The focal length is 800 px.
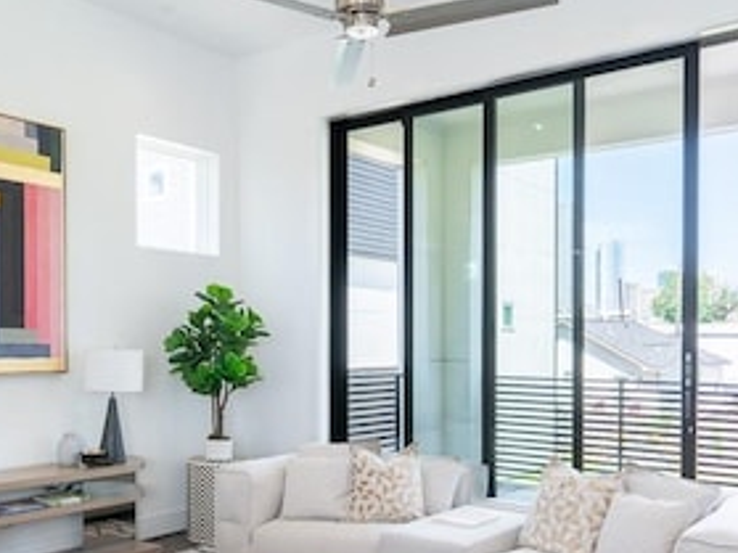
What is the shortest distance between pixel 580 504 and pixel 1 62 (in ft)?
13.5

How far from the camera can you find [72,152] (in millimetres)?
5222

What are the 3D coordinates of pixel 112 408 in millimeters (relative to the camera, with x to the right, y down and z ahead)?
(-1640, 848, 4968)

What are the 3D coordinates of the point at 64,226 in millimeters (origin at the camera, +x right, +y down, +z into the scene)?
(-1933, -304, 5072)

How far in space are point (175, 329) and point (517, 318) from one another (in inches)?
93.5

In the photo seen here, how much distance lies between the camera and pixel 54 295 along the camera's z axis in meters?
4.96

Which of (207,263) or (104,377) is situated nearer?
(104,377)

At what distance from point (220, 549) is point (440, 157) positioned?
2.98 metres

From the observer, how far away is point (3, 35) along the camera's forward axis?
16.1ft

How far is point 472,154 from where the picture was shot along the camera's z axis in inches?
216

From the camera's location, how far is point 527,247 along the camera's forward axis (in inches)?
202

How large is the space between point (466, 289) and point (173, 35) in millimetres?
2781

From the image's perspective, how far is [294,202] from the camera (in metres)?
6.08

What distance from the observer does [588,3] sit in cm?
477

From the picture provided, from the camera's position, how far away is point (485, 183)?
535 centimetres

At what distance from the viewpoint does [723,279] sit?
6192 mm

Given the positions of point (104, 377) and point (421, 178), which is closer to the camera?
point (104, 377)

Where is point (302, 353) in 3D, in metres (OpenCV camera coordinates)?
(-0.50, 0.58, 5.89)

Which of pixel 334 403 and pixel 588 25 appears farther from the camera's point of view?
pixel 334 403

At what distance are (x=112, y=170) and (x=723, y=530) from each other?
4.26 m

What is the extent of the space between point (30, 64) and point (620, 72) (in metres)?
3.49
